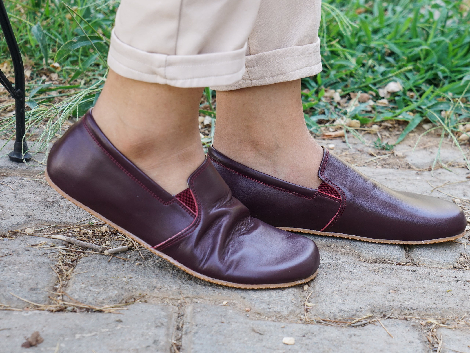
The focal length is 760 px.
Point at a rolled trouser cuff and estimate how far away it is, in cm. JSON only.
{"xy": [176, 66], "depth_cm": 60.8}
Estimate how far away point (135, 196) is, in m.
0.679
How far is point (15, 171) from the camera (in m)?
0.848
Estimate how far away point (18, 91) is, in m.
0.835
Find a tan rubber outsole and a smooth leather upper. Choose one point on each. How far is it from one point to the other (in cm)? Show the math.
Tan rubber outsole: at (170, 258), depth ≈ 69.0 cm
Smooth leather upper: at (175, 221), depth ≈ 68.4 cm
Offset in the image plane ≈ 3.5 cm
Depth offset = 69.0 - 68.4 = 0.6 cm
Total distance = √(offset in the image plane² + depth offset²) = √(3.5² + 0.6²) = 3.6 cm
